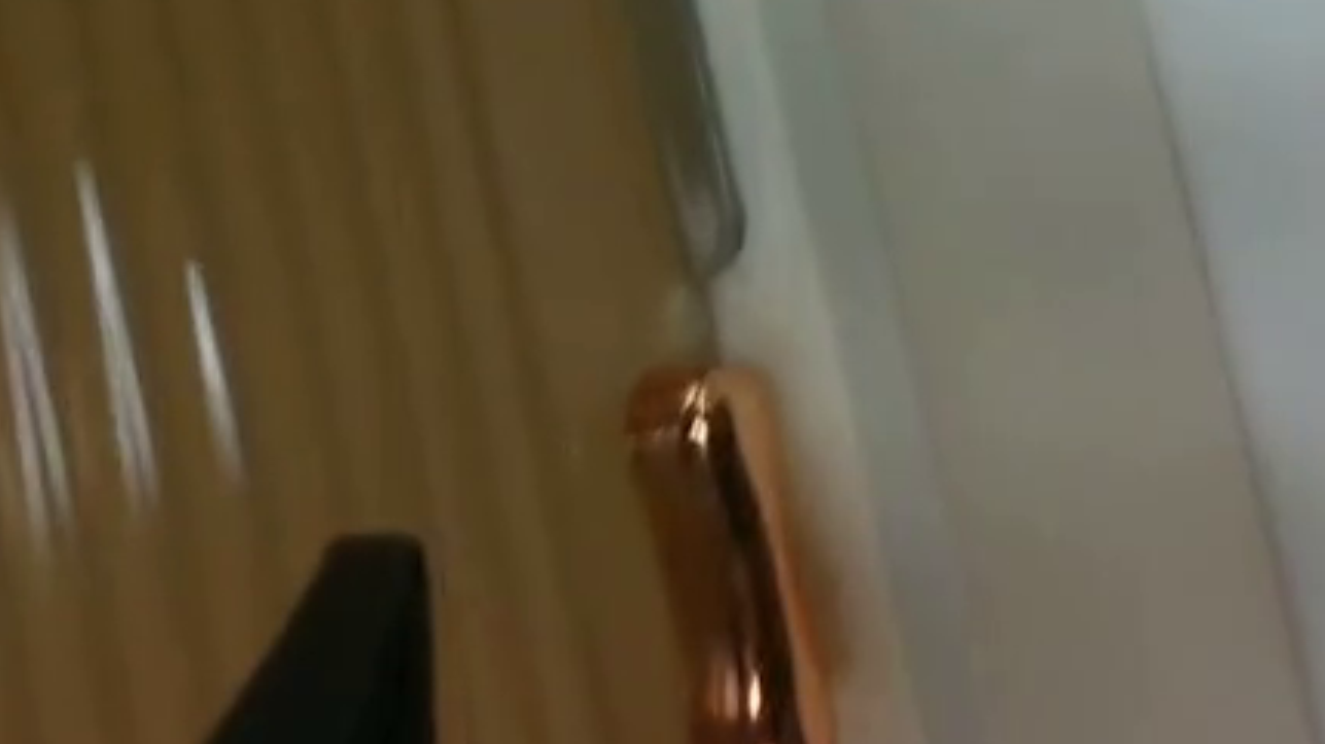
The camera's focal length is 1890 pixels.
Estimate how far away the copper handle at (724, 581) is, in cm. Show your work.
True size ≈ 1.4 cm
Opposite edges: (669, 592), (797, 567)
Size in the image = √((797 - 669)² + (592 - 567)²) = 130 px
Depth = focal length · true size / size in the image = 1890 · 1.4 / 130 = 20.4 cm
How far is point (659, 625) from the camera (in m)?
0.201
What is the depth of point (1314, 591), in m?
0.287
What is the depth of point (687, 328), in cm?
20.8
